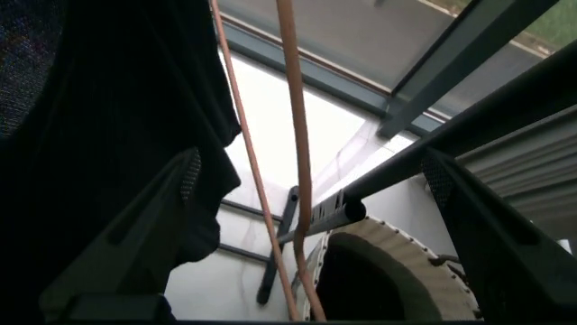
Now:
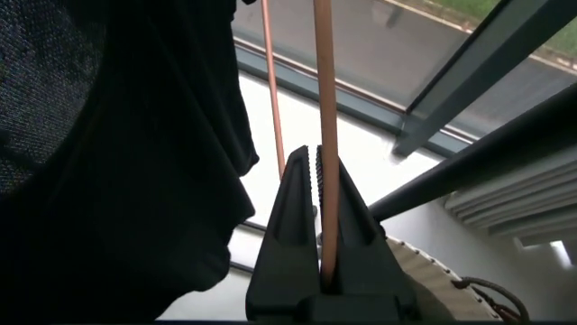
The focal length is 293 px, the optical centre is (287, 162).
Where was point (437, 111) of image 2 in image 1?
[421, 94]
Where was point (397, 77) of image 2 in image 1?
[383, 59]
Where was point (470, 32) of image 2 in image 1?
[455, 16]
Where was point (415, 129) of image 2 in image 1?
[399, 111]
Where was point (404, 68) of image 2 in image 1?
[390, 50]
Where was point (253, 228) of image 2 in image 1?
[237, 208]
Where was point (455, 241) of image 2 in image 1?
[433, 221]
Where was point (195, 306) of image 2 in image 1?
[179, 283]
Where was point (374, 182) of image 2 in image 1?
[356, 163]
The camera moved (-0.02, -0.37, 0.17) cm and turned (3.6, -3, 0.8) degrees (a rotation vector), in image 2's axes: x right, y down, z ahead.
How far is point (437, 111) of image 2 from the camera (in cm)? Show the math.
Same point in image 1: (421, 94)
Lens distortion: small
With the camera's turn undone = (421, 94) rotated by (-3.6, 3, -0.8) degrees = (437, 110)
Shift in y = 110 - 111 = -1 px, too small to triangulate
Depth ~ 94.4 cm
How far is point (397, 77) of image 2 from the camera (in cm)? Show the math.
Same point in image 1: (383, 59)
Lens distortion: small
With the camera's turn undone = (383, 59) rotated by (-3.6, 3, -0.8) degrees = (397, 76)
Shift in y = 76 - 77 = -1 px, too small to triangulate
Depth ~ 111.5 cm
